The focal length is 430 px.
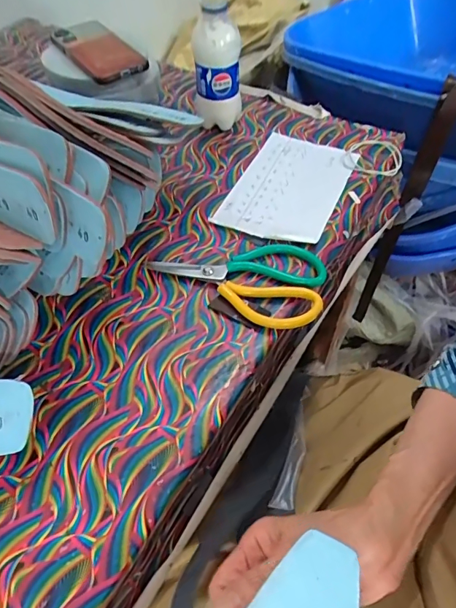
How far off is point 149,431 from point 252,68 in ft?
2.82

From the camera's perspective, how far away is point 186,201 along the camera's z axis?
1.761ft

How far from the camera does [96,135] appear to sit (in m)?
0.41

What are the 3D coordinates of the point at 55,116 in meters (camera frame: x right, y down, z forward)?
(-0.152, -0.165, 0.391)

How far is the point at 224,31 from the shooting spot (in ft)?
1.70

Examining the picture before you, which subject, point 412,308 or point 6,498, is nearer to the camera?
point 6,498

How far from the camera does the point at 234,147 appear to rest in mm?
596

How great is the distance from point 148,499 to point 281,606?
0.14m

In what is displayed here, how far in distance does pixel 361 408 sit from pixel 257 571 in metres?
0.27

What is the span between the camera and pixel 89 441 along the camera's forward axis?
0.36m

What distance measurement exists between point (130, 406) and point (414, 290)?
86.9 cm

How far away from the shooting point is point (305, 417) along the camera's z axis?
1.716 feet

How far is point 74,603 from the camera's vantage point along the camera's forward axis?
0.29 m

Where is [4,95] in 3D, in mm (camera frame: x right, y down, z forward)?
(-193, -179, 384)

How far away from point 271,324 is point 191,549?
0.718 ft

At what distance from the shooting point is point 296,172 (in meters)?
0.56

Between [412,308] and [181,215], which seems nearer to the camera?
[181,215]

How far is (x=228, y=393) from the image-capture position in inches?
14.92

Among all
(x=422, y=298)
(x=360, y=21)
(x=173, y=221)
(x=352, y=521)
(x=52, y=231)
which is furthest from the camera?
(x=422, y=298)

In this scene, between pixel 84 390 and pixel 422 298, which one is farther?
pixel 422 298

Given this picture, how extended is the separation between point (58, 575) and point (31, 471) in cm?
8.2

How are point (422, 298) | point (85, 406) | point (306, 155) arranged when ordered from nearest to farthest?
point (85, 406), point (306, 155), point (422, 298)

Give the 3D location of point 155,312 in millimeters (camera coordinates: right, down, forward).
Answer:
(-74, 9, 437)
